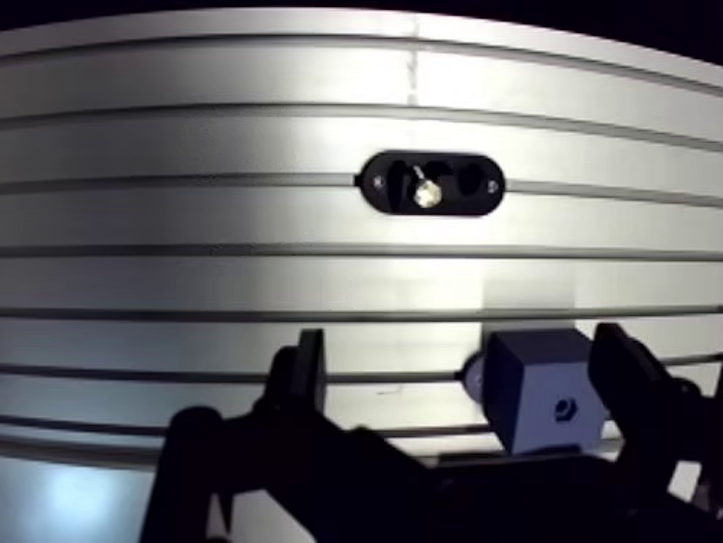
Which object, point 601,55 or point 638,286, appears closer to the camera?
point 601,55

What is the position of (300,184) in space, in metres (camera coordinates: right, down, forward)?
(-0.043, -0.062, 0.388)

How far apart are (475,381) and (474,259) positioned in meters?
0.10

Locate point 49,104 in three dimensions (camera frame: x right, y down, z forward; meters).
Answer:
(-0.230, -0.124, 0.350)

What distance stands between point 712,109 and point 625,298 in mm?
188

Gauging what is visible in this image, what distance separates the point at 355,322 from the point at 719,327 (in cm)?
34.9

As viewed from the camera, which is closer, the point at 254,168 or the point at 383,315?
the point at 254,168

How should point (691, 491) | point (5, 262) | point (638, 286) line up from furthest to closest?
point (691, 491) > point (638, 286) > point (5, 262)

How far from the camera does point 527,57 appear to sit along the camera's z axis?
0.38 metres

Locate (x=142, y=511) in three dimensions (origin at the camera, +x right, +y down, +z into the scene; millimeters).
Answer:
(-189, 207, 419)

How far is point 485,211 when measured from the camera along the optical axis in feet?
1.27

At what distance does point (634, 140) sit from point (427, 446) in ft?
1.00

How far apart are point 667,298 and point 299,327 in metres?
0.32

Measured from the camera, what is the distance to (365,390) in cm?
42.4

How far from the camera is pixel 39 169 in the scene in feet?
1.18

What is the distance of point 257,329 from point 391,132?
173 millimetres

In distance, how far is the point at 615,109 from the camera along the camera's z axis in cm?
39.2

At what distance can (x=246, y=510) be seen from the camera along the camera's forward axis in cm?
42.8

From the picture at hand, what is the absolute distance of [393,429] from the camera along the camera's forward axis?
0.44m

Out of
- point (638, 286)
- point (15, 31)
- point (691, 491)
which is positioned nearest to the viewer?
point (15, 31)

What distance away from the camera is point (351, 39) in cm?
36.8

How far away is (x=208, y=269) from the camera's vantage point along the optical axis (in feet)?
1.28

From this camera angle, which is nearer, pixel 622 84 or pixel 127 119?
pixel 127 119
